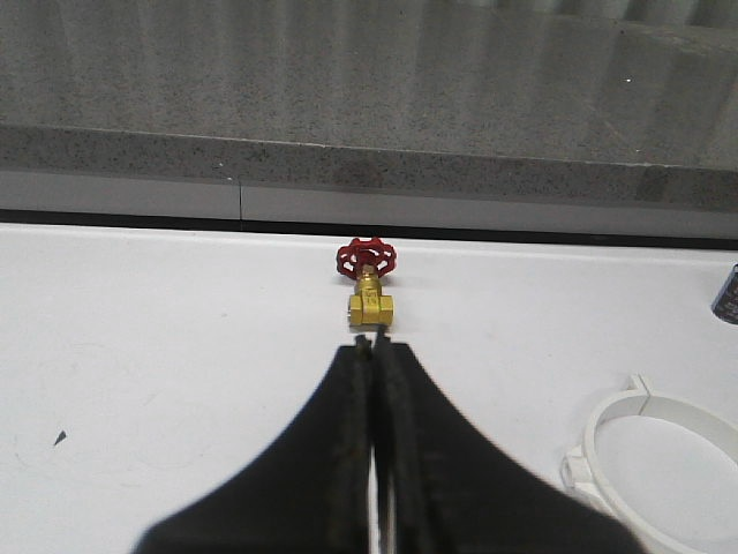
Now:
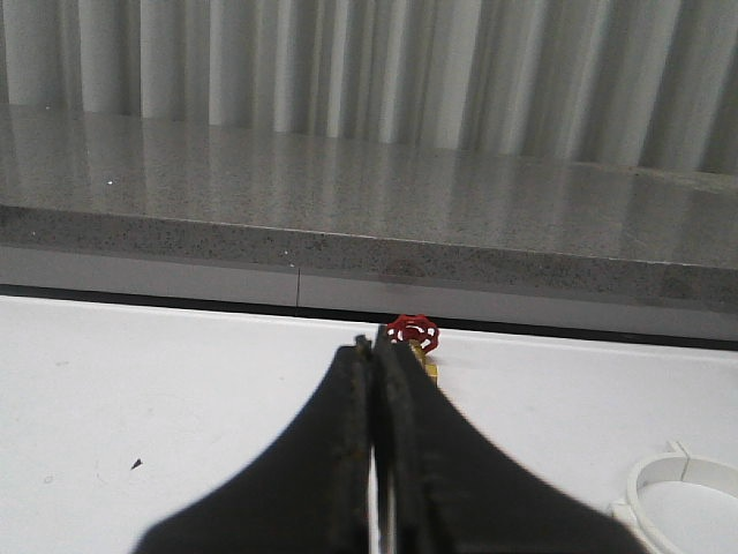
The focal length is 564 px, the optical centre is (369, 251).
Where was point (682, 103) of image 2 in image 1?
out of view
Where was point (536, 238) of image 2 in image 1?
[507, 136]
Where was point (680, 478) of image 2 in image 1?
[638, 413]
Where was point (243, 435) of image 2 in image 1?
[180, 392]
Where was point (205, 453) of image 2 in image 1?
[138, 417]
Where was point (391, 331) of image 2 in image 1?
[344, 256]
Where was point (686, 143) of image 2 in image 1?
out of view
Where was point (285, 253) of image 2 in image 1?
[220, 165]
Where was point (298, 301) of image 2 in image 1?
[238, 214]
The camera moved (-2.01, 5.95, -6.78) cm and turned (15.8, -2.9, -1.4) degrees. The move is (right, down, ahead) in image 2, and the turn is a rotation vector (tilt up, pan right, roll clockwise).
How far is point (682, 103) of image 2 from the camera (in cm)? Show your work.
In image 1: out of view, so can't triangulate
Depth by eye ≈ 114.8 cm
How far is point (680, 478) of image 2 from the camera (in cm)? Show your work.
In image 1: (638, 413)
Lens distortion: small
Corrected for the turn = (638, 413) rotated by (-15.8, 2.9, 1.4) degrees = (707, 617)
Shift in y = 617 - 478 = 139 px
Pixels from centre = 617 - 251 = 366 px
Depth = (focal length × move down - pixels from centre × move ahead) / shift = (564 × 5.95 - 366 × (-6.78)) / 139 = (3355.8 - (-2481.48)) / 139 = 5837.28 / 139 = 42.0 cm
